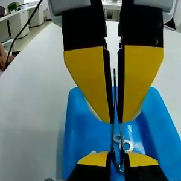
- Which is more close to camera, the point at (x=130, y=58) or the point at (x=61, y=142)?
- Between the point at (x=130, y=58) and the point at (x=61, y=142), the one more in the foreground is the point at (x=130, y=58).
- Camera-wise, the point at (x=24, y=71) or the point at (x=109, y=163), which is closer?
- Of the point at (x=24, y=71) and the point at (x=109, y=163), the camera is closer to the point at (x=109, y=163).
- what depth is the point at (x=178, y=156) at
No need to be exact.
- The camera is separated from the point at (x=178, y=156) by 97 mm.
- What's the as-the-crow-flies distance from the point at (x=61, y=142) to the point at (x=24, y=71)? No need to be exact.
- distance from the point at (x=61, y=142) to the point at (x=24, y=71) is roughly 224 mm
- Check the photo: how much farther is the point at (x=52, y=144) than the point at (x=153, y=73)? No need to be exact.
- The difference in camera distance, the point at (x=52, y=144) minus the point at (x=153, y=73), is 105 mm.
